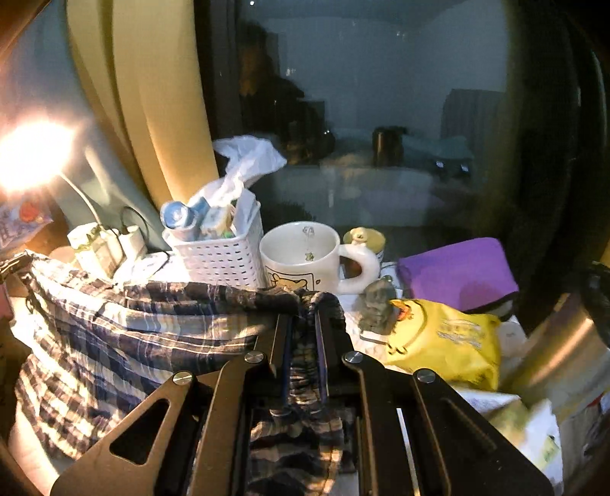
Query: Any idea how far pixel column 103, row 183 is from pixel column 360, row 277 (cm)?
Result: I get 39.6 cm.
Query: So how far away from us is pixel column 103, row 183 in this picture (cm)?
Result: 25.2 cm or so.
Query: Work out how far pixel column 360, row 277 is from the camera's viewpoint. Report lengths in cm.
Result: Somewhere near 27.6 cm.
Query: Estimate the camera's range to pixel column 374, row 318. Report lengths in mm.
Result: Roughly 219 mm.
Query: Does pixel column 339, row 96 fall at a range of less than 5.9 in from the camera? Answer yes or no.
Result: no
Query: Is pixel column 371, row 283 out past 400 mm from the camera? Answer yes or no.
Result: no
